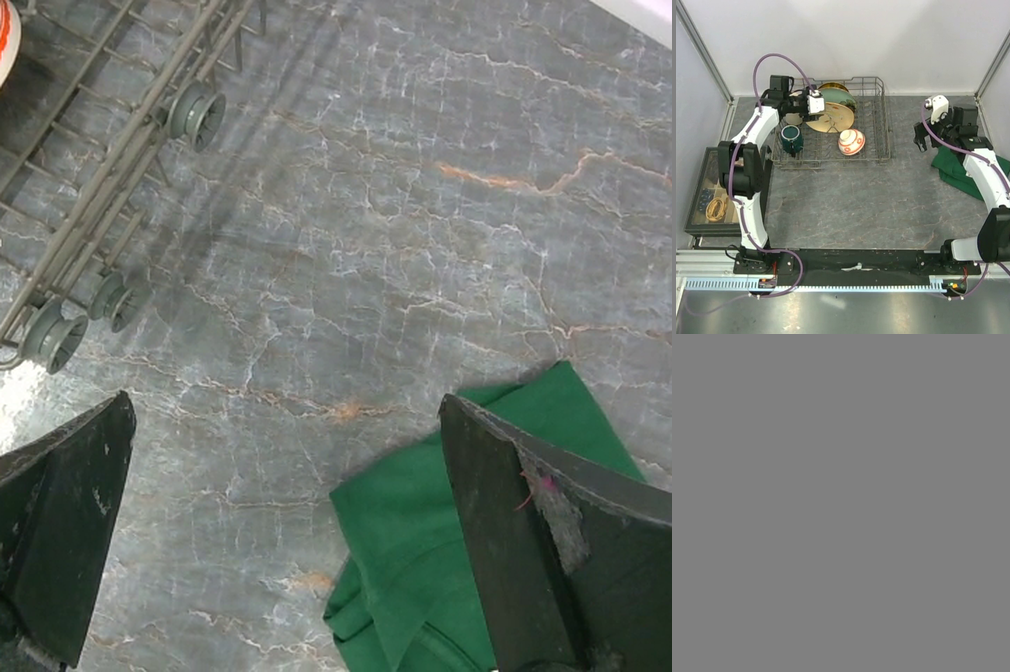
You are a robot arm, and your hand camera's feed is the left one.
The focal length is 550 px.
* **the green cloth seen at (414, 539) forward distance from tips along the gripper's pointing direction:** 1.1 inches
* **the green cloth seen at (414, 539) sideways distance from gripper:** right 2.7 inches
